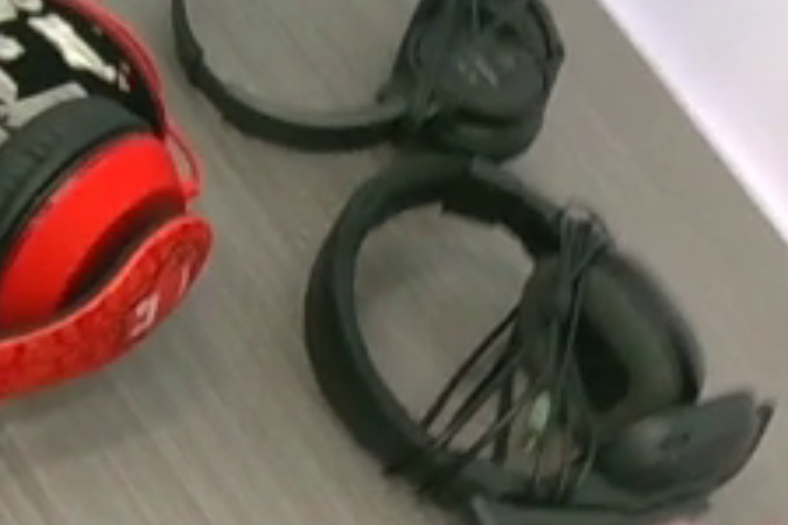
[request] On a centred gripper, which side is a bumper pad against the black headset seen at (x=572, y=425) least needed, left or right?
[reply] Left
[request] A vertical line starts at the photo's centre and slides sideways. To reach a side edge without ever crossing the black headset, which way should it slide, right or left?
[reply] Left
